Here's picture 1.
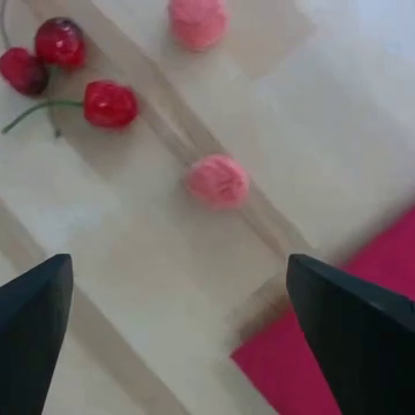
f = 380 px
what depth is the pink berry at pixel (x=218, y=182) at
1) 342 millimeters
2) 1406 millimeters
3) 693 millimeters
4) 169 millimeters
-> 4
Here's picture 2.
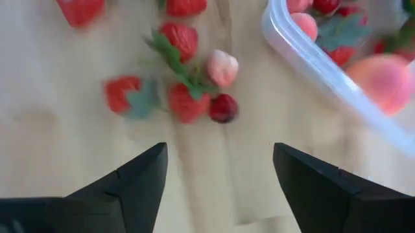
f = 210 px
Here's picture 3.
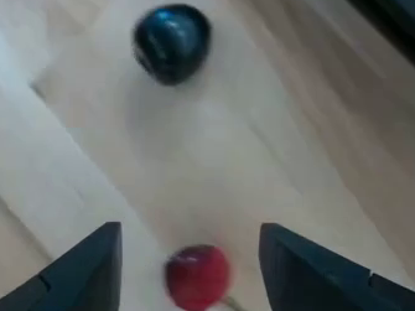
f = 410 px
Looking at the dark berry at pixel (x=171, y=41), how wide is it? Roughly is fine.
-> 23 millimeters
